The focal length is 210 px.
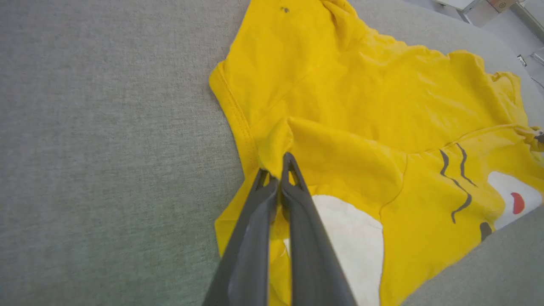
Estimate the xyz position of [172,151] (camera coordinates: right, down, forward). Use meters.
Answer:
(-0.058, 0.003, 0.122)

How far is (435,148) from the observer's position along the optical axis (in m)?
0.191

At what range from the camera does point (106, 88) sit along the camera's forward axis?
0.122m

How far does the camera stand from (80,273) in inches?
3.65

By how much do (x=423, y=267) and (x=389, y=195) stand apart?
5.8cm

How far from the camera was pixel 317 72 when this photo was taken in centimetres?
16.7

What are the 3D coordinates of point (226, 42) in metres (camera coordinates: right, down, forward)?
(-0.035, -0.080, 0.160)

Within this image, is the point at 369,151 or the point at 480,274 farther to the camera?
the point at 480,274

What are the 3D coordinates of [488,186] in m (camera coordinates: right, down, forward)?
(0.213, 0.040, 0.194)

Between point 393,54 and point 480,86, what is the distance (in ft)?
0.493

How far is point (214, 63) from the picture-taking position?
150 mm

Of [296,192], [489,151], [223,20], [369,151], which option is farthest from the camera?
[489,151]

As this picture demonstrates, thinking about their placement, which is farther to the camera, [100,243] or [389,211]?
[389,211]

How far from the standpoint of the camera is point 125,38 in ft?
0.447

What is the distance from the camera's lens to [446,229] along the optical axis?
0.534 feet

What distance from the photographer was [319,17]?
184mm

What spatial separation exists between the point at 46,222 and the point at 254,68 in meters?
0.146

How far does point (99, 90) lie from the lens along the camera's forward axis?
12.0cm

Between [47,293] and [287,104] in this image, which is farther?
[287,104]

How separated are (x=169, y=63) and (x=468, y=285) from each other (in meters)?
0.299

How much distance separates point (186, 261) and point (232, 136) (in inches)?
2.98

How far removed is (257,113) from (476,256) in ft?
0.775

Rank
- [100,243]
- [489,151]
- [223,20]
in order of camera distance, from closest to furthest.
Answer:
[100,243] → [223,20] → [489,151]
